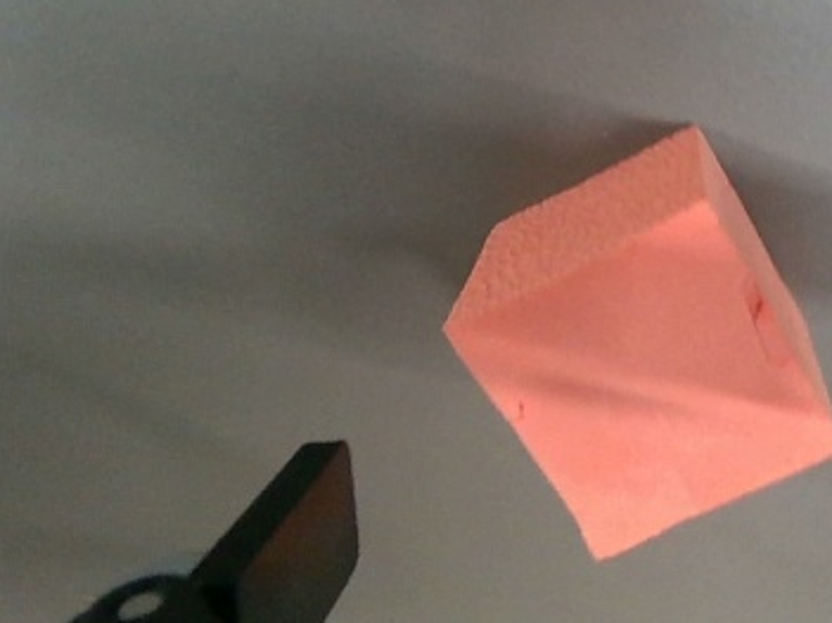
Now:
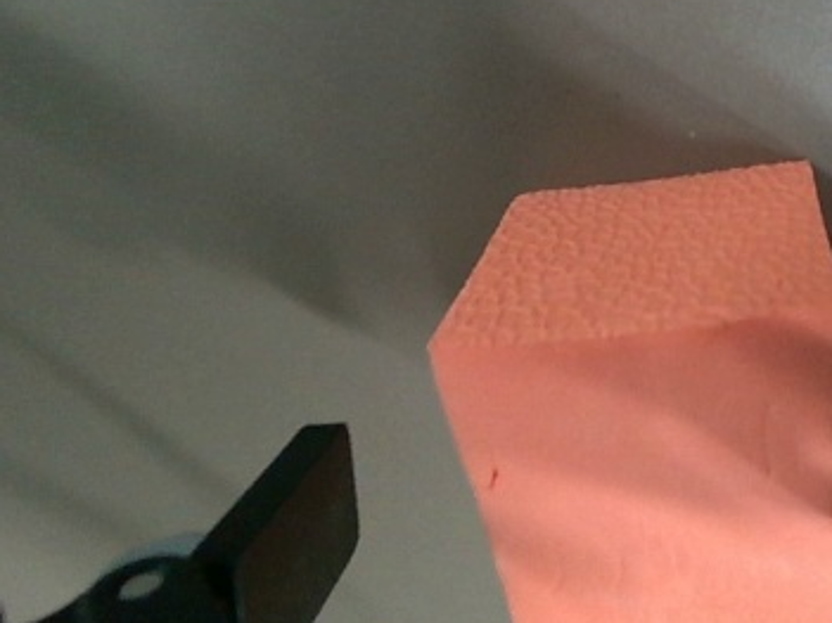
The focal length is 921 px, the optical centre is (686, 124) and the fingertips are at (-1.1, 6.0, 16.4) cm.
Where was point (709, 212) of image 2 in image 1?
[626, 182]
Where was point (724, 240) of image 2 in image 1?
[637, 195]
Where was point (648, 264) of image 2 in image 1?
[584, 228]
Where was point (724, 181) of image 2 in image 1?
[637, 159]
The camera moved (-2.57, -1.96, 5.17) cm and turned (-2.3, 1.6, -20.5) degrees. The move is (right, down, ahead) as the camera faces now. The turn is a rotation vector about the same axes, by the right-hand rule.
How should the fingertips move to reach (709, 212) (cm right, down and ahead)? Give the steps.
Same point in image 1: (626, 182)
Lens distortion: small
With the camera's turn undone = (626, 182) rotated by (2.3, -1.6, 20.5) degrees = (591, 117)
Disparity in x = 591 - 709 = -118 px
Pixels from centre = 591 - 686 = -95 px
Depth = (focal length * move right - pixels from centre * move ahead) / disparity = (921 * (-2.57) - (-95) * 5.17) / (-118) = (-2366.97 - (-491.15)) / (-118) = -1875.82 / (-118) = 15.9 cm
Right of the camera = (x - centre x) * depth / focal length = (709 - 686) * 15.9 / 921 = 0.4 cm
Down from the camera = (y - centre y) * depth / focal length = (212 - 124) * 15.9 / 921 = 1.5 cm
From the fingertips = (right, down, depth) - fingertips = (0.4, 1.5, 15.9) - (-1.1, 6.0, 16.4) = (1.5, -4.5, -0.5) cm
Is that point where the fingertips would close? no
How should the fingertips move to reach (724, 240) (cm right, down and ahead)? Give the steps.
Same point in image 1: (637, 195)
Lens distortion: small
With the camera's turn undone = (637, 195) rotated by (2.3, -1.6, 20.5) degrees = (597, 133)
Disparity in x = 597 - 724 = -127 px
Pixels from centre = 597 - 686 = -89 px
Depth = (focal length * move right - pixels from centre * move ahead) / disparity = (921 * (-2.57) - (-89) * 5.17) / (-127) = (-2366.97 - (-460.13)) / (-127) = -1906.84 / (-127) = 15.0 cm
Right of the camera = (x - centre x) * depth / focal length = (724 - 686) * 15.0 / 921 = 0.6 cm
Down from the camera = (y - centre y) * depth / focal length = (240 - 124) * 15.0 / 921 = 1.9 cm
From the fingertips = (right, down, depth) - fingertips = (0.6, 1.9, 15.0) - (-1.1, 6.0, 16.4) = (1.7, -4.1, -1.4) cm
Is that point where the fingertips would close? no
